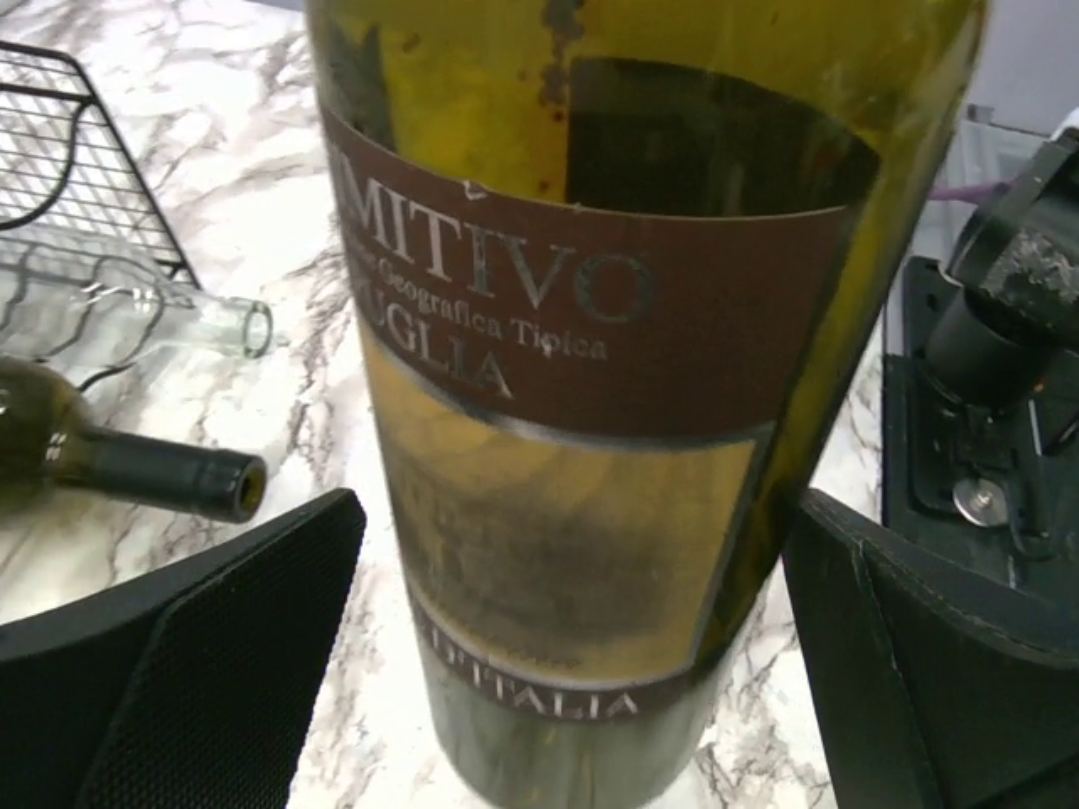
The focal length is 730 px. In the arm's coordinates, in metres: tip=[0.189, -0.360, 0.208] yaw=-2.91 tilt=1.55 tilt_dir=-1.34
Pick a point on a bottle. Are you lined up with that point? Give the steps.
Bottle: pixel (634, 169)
Spot straight below the gripper: (547, 752)
Gap right in the picture ~ 0.002 m
Gap up in the picture ~ -0.023 m (measured in the arm's xy plane; from this camera angle, the point appears above the landing spot)
Picture right, in the arm's axes = (cos(yaw), sin(yaw)) = (cos(-2.91), sin(-2.91)) = (-0.973, -0.230)
Picture up, in the arm's axes = (-sin(yaw), cos(yaw)) = (0.230, -0.973)
Move = gap right * picture right + gap up * picture up = 0.002 * (-0.973, -0.230) + (-0.023) * (0.230, -0.973) = (-0.007, 0.022) m
New position = tip + move = (0.189, -0.360) + (-0.007, 0.022) = (0.182, -0.338) m
Length of the move = sqrt((-0.007)**2 + 0.022**2) = 0.023 m
Lined up (within 0.02 m)? 0.023 >= 0.02, so no
